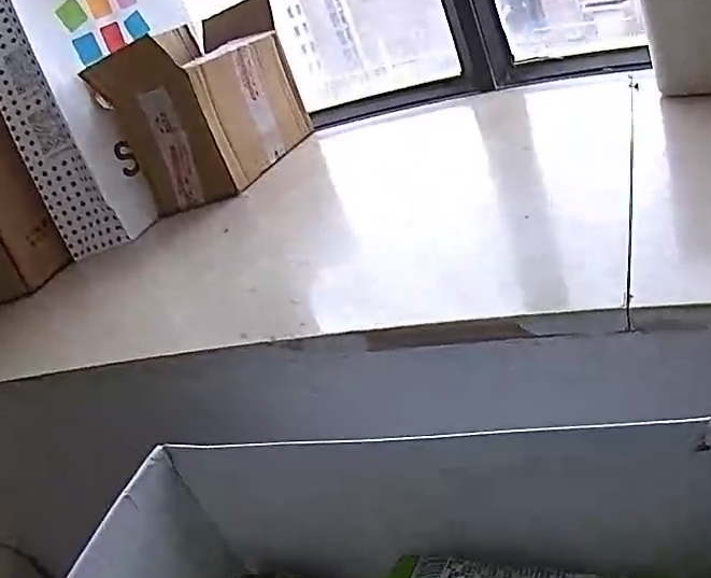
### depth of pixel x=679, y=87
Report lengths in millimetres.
560 mm.

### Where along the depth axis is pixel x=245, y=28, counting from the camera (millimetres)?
860 mm.

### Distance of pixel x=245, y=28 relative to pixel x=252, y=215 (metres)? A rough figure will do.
0.37 m.

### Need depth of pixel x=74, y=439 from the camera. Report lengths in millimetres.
531 mm.

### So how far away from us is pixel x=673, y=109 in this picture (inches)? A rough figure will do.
21 in.

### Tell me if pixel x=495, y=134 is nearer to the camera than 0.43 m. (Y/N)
N.

